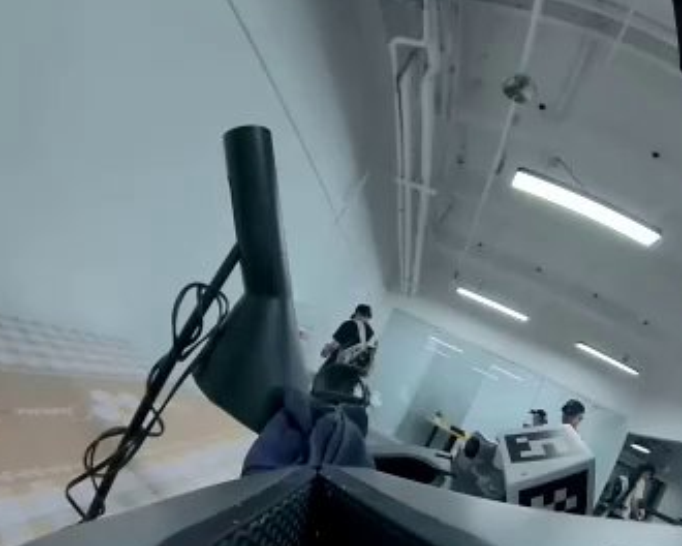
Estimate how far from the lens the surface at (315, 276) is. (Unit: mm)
about 2818 millimeters
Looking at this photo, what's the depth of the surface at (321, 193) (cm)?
about 238.0 centimeters
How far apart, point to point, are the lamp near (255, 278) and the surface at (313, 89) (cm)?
about 190.2 centimeters
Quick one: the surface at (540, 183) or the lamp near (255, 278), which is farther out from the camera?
the surface at (540, 183)
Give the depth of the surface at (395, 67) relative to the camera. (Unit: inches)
about 70.8 inches
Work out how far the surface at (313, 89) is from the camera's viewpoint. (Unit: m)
about 1.796 meters
